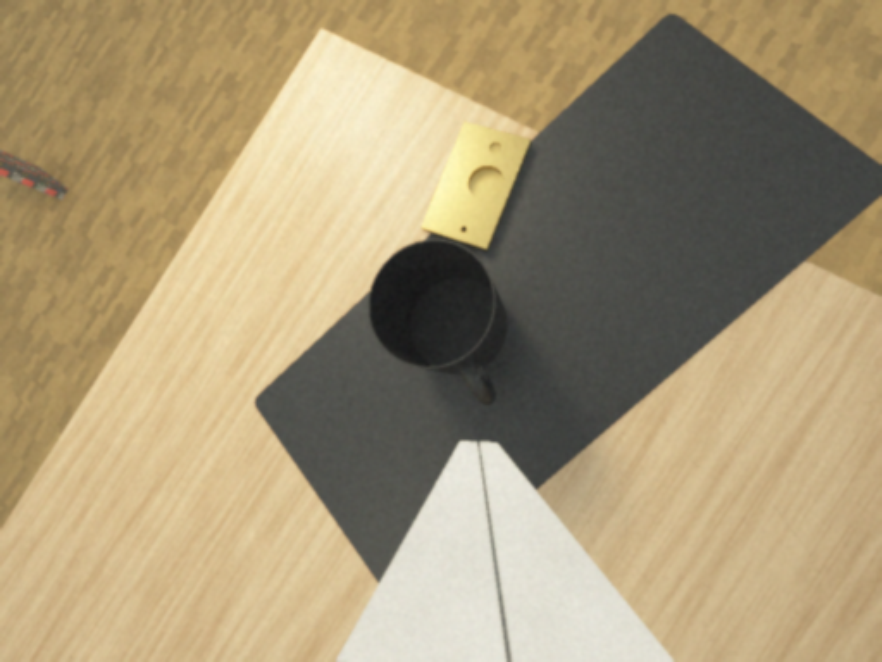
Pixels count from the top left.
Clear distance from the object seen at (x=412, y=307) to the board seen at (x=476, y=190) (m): 0.024
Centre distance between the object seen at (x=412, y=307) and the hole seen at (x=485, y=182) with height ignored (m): 0.117
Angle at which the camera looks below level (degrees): 75
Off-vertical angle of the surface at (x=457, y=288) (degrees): 89
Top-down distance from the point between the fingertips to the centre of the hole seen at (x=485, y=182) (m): 0.186
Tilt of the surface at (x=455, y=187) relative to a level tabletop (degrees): 0
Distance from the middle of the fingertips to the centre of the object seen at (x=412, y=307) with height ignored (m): 0.084
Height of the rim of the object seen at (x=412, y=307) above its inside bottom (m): 0.092
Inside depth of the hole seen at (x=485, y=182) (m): 0.007
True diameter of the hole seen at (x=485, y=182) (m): 0.029
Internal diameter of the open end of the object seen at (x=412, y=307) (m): 0.077
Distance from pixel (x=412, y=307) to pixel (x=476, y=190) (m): 0.111
